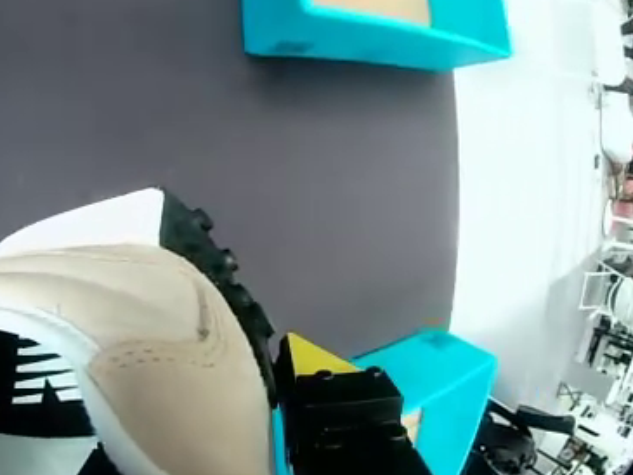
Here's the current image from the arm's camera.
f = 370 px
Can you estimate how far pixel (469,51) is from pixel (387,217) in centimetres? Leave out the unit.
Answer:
24.1
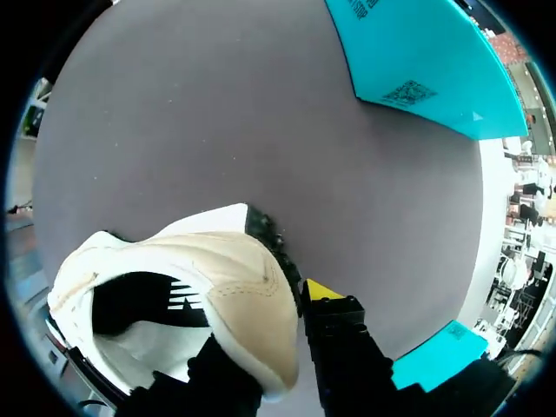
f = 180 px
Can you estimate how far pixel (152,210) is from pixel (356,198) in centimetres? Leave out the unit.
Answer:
18.4
